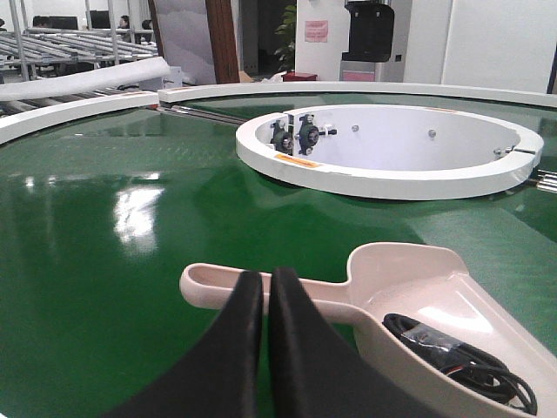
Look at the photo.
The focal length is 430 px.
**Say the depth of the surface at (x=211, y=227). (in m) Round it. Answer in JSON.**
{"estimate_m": 0.55}

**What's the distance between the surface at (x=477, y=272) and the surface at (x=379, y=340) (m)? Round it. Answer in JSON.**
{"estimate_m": 0.23}

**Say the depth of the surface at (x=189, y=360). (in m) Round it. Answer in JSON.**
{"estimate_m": 0.08}

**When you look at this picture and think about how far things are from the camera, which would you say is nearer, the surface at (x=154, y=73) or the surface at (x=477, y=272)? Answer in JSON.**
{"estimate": "surface at (x=477, y=272)"}

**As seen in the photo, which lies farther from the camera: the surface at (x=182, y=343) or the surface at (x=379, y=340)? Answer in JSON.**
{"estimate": "surface at (x=182, y=343)"}

